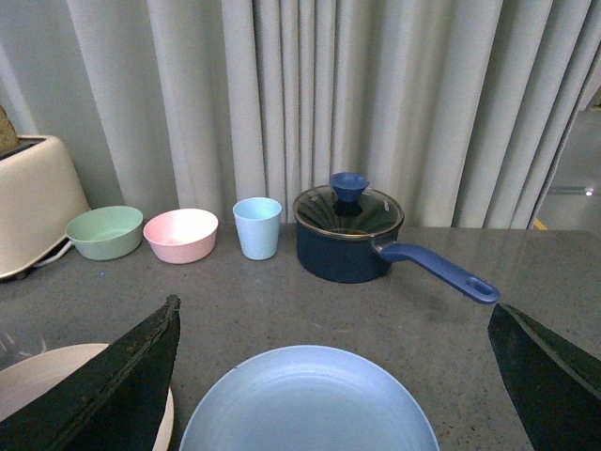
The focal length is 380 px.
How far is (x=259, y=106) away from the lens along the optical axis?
602mm

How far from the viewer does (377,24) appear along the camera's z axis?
0.571 metres

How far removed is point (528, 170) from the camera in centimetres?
64.8

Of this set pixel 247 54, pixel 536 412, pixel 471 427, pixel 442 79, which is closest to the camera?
pixel 536 412

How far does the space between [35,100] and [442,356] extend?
72.8 cm

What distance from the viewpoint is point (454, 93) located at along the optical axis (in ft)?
1.922

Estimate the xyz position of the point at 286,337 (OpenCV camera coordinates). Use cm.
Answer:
(-1.7, 13.4, 46.6)

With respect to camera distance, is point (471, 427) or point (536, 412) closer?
point (536, 412)

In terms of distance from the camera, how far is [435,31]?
568 millimetres

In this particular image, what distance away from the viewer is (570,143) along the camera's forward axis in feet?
2.063

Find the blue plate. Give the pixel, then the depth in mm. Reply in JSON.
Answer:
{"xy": [310, 405], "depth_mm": 381}

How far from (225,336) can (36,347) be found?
226mm

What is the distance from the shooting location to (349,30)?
1.785 feet

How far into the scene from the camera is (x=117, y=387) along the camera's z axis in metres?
0.070

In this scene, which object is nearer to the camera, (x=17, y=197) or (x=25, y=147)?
(x=17, y=197)

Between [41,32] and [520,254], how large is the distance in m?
0.855

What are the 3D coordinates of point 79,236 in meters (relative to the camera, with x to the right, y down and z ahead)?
(-0.368, 0.010, 0.618)

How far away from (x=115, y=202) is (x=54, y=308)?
28.9 centimetres
